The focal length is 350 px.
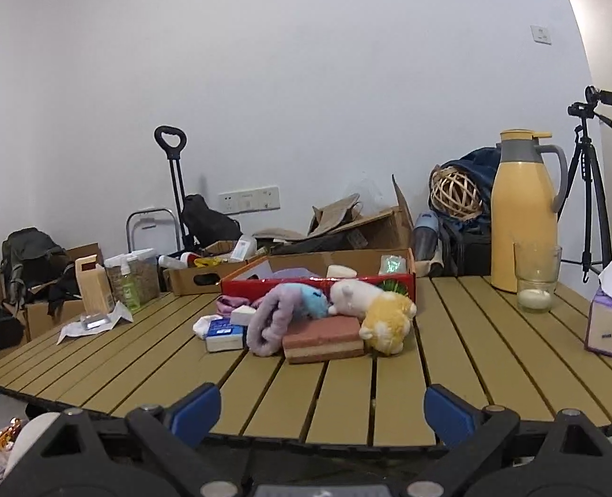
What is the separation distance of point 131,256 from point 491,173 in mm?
1077

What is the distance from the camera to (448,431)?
9.9cm

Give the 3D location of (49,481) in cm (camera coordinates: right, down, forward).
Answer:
(-5.0, 4.0, 4.1)

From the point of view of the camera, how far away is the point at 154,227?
148.9 cm

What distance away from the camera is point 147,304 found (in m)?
0.783

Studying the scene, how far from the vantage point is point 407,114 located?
1212mm

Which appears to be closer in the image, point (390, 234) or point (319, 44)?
point (390, 234)

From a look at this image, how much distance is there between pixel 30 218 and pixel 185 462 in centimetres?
225.8

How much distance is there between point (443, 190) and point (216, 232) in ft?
2.525

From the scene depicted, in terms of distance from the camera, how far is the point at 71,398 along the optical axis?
36.0 cm

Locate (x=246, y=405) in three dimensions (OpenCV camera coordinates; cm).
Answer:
(-6.3, 15.9, 33.2)

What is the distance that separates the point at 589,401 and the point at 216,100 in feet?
4.900

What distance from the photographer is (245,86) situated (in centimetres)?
131.3

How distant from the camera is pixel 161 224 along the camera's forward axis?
4.842 ft

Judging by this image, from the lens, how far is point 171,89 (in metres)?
1.369

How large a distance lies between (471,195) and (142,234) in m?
1.365

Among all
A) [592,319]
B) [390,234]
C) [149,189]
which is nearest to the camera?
[592,319]

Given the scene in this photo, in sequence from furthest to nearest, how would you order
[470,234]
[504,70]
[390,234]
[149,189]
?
1. [149,189]
2. [504,70]
3. [470,234]
4. [390,234]

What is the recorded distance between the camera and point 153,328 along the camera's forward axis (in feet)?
1.993

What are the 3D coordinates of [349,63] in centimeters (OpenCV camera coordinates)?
(15.5, -72.5, 122.1)

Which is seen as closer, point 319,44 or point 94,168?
point 319,44

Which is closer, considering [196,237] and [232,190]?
[196,237]

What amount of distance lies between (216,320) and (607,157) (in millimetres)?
1646
